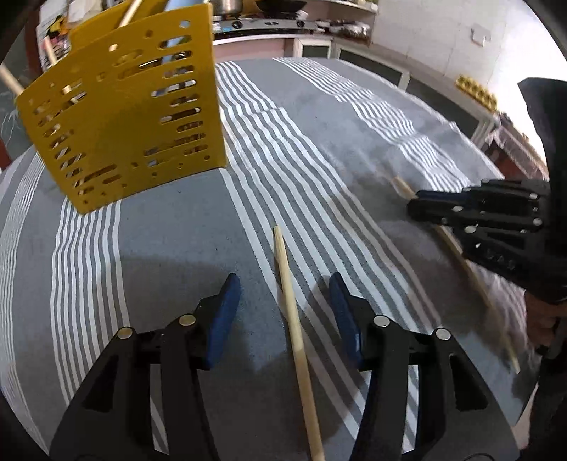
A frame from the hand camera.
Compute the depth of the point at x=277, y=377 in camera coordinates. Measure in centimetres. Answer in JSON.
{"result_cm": 8.8}
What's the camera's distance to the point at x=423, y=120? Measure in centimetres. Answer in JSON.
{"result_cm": 25.3}
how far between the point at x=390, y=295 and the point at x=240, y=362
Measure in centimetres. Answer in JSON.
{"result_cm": 9.2}
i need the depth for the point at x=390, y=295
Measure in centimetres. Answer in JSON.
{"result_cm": 11.5}
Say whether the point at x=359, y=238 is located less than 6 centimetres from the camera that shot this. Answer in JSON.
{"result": false}
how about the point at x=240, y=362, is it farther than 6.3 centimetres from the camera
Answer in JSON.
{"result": true}
